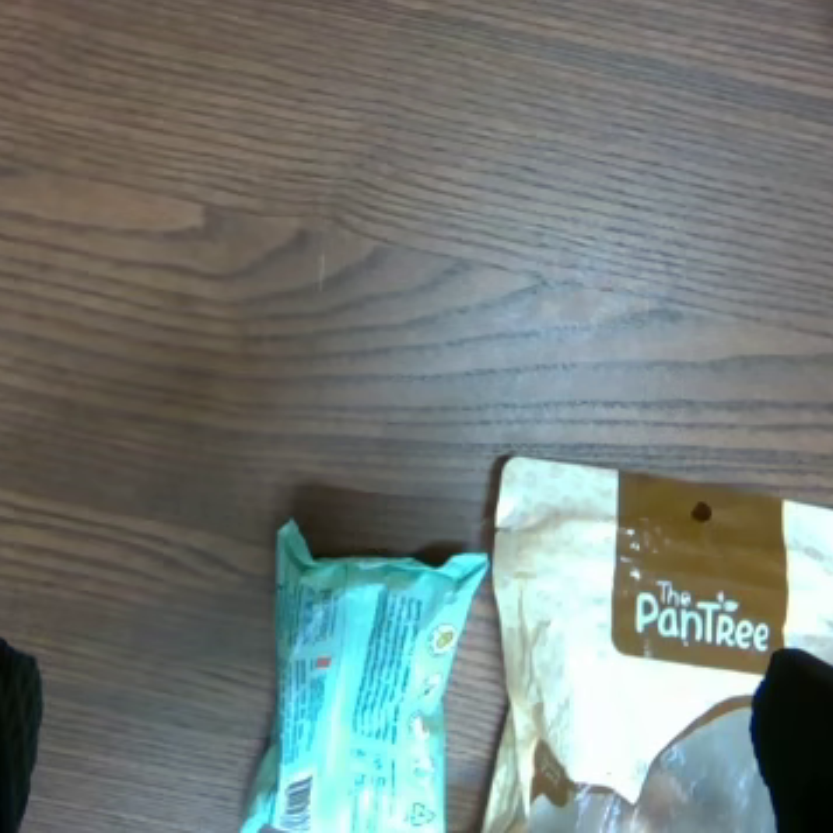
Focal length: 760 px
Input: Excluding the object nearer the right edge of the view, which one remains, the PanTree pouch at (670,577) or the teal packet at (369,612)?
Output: the teal packet
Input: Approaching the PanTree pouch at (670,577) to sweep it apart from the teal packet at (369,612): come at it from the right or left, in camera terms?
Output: left
